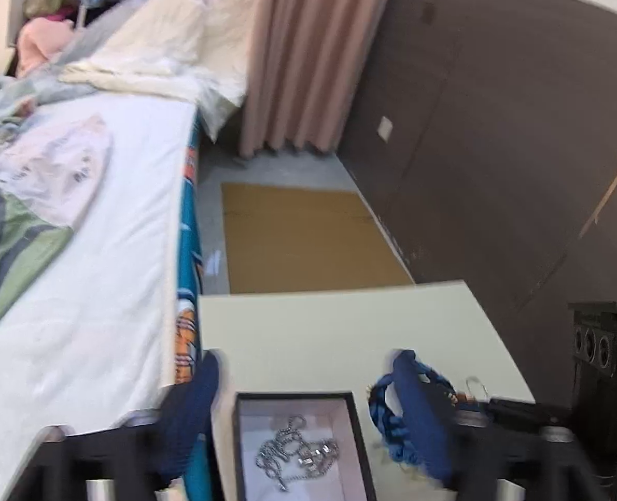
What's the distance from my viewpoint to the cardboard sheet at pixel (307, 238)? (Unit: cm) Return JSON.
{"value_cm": 126.1}
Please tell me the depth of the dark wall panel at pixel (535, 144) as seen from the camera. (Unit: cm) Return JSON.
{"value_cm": 69.4}
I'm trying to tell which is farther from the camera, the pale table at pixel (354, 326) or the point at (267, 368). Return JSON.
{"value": "pale table at pixel (354, 326)"}
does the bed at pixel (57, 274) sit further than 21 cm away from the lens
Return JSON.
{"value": true}
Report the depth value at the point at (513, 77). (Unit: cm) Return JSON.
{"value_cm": 72.9}
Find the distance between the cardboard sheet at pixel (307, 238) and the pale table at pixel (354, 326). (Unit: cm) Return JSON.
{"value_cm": 87.4}
